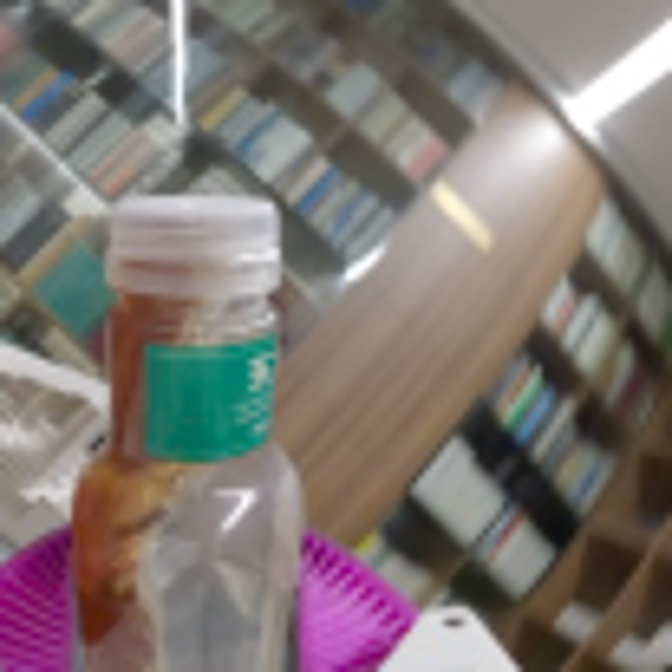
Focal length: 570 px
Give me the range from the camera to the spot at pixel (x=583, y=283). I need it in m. Somewhere near 2.67 m.
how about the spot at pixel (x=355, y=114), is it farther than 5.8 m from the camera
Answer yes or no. no
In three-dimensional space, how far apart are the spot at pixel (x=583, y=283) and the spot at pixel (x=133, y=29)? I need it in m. About 2.46 m, straight-line.
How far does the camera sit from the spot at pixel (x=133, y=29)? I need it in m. Close to 2.19 m.
